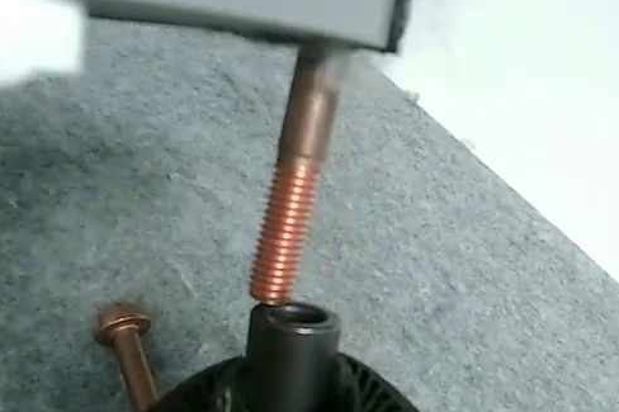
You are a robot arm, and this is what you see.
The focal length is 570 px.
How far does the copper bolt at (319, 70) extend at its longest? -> 5.4 cm
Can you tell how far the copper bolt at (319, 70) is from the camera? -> 11.9 cm
